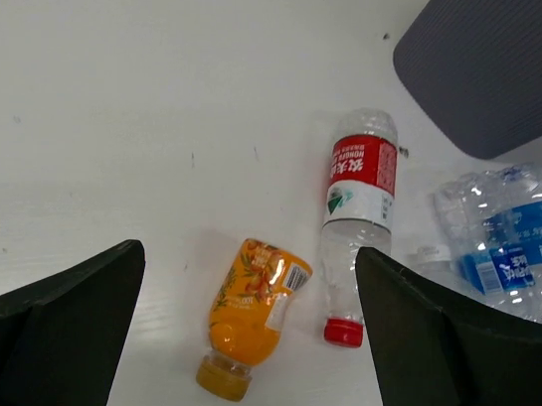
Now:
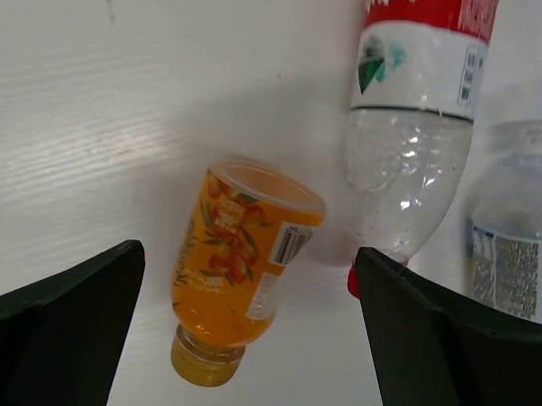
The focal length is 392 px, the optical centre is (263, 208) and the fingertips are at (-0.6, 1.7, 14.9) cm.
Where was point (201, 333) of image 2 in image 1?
[228, 346]
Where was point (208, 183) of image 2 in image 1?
[247, 243]
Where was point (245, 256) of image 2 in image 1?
[269, 282]
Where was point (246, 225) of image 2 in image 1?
[271, 262]
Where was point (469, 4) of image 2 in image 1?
[381, 176]
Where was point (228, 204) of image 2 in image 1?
[261, 251]
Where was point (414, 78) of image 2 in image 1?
[358, 205]
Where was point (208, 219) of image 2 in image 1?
[247, 262]
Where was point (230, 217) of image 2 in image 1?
[262, 259]
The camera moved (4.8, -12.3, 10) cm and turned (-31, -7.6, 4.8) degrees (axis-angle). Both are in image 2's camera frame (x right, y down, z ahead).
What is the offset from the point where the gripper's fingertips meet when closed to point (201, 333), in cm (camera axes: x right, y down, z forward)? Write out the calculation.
Same point in image 1: (228, 346)
Lens distortion: small
Without the rotation = (228, 346) rotated by (31, 7.6, -4.8) degrees = (284, 128)
Shift in y = 128 - 333 = -205 px
Pixels from centre = 128 - 208 = -80 px
Depth = (focal length × move down - pixels from centre × move ahead) / shift = (392 × (-12.3) - (-80) × 10) / (-205) = (-4821.6 - (-800)) / (-205) = -4021.6 / (-205) = 19.6 cm
Right of the camera = (x - centre x) × depth / focal length = (201 - 263) × 19.6 / 392 = -3.1 cm
Down from the camera = (y - centre y) × depth / focal length = (333 - 208) × 19.6 / 392 = 6.2 cm
From the fingertips = (right, down, depth) - fingertips = (-3.1, 6.2, 19.6) - (-0.6, 1.7, 14.9) = (-2.5, 4.5, 4.7) cm
Between the fingers? no
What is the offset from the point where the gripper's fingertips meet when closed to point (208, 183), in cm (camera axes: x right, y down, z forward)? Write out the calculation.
Same point in image 1: (247, 243)
Lens distortion: small
Without the rotation = (247, 243) rotated by (31, 7.6, -4.8) degrees = (295, 16)
Shift in y = 16 - 183 = -167 px
Pixels from centre = 16 - 208 = -192 px
Depth = (focal length × move down - pixels from centre × move ahead) / shift = (392 × (-12.3) - (-192) × 10) / (-167) = (-4821.6 - (-1920)) / (-167) = -2901.6 / (-167) = 17.4 cm
Right of the camera = (x - centre x) × depth / focal length = (208 - 263) × 17.4 / 392 = -2.4 cm
Down from the camera = (y - centre y) × depth / focal length = (183 - 208) × 17.4 / 392 = -1.1 cm
From the fingertips = (right, down, depth) - fingertips = (-2.4, -1.1, 17.4) - (-0.6, 1.7, 14.9) = (-1.8, -2.8, 2.5) cm
Between the fingers? no
